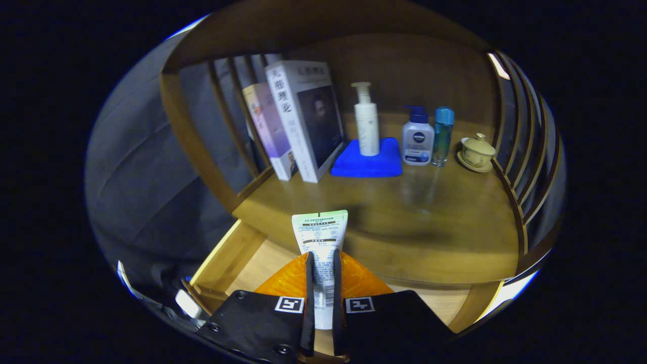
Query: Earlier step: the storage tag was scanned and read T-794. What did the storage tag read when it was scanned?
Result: The storage tag read T-794.
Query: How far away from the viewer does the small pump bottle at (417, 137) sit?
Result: 255 mm.
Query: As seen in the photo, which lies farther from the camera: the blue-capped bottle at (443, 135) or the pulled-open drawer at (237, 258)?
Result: The pulled-open drawer.
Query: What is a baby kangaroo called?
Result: A joey
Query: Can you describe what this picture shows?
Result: A fisheye view shows a gripper in front of a wooden surface with books, several bottles, a blue cloth and a lidded cup on it.
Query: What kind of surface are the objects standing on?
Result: A wooden surface
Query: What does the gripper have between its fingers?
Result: It is holding a pale squeeze tube with printed text.
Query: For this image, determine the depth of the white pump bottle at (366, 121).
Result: 281 mm.
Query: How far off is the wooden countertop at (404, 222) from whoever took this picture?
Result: 209 mm.
